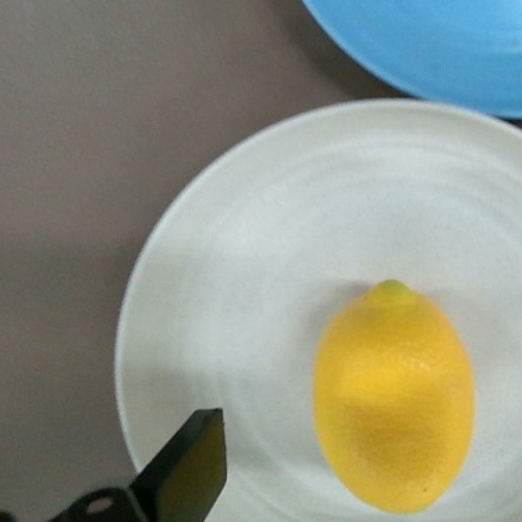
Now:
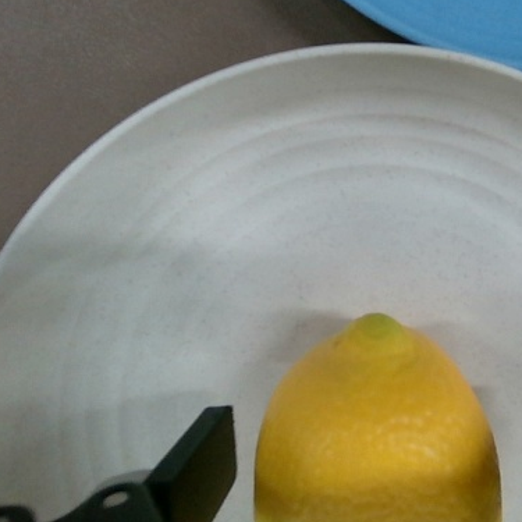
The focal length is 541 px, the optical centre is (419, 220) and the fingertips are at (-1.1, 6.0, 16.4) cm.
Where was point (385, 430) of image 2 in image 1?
[396, 349]
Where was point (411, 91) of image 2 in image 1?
[416, 129]
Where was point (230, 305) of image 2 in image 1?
[290, 276]
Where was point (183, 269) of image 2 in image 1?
[257, 251]
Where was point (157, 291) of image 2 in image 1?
[240, 267]
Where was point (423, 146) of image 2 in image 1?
[425, 165]
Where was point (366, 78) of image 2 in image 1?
[385, 121]
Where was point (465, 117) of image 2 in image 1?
[454, 145]
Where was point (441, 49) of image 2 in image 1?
[437, 103]
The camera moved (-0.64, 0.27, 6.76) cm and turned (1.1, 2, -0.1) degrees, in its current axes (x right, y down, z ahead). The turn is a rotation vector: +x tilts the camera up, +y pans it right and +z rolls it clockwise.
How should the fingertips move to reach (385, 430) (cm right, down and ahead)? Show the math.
In image 1: (396, 349)
Lens distortion: small
With the camera's turn undone = (396, 349) rotated by (-1.1, -2, 0.1) degrees = (377, 360)
Parallax in y = 360 - 430 = -70 px
Pixels from centre = 360 - 220 = 140 px
Depth = (focal length × move down - pixels from centre × move ahead) / parallax = (541 × 0.27 - 140 × 6.76) / (-70) = (146.07 - 946.4) / (-70) = -800.33 / (-70) = 11.4 cm
Right of the camera = (x - centre x) × depth / focal length = (385 - 419) × 11.4 / 541 = -0.7 cm
Down from the camera = (y - centre y) × depth / focal length = (430 - 220) × 11.4 / 541 = 4.4 cm
From the fingertips = (right, down, depth) - fingertips = (-0.7, 4.4, 11.4) - (-1.1, 6.0, 16.4) = (0.4, -1.6, -5.0) cm
Between the fingers? no
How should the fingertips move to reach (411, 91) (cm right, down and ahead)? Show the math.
In image 1: (416, 129)
Lens distortion: small
With the camera's turn undone = (416, 129) rotated by (-1.1, -2, 0.1) degrees = (397, 140)
Parallax in y = 140 - 91 = 49 px
Pixels from centre = 140 - 220 = -80 px
Depth = (focal length × move down - pixels from centre × move ahead) / parallax = (541 × 0.27 - (-80) × 6.76) / 49 = (146.07 - (-540.8)) / 49 = 686.87 / 49 = 14.0 cm
Right of the camera = (x - centre x) × depth / focal length = (411 - 419) × 14.0 / 541 = -0.2 cm
Down from the camera = (y - centre y) × depth / focal length = (91 - 220) × 14.0 / 541 = -3.3 cm
From the fingertips = (right, down, depth) - fingertips = (-0.2, -3.3, 14.0) - (-1.1, 6.0, 16.4) = (0.9, -9.3, -2.4) cm
Between the fingers? no
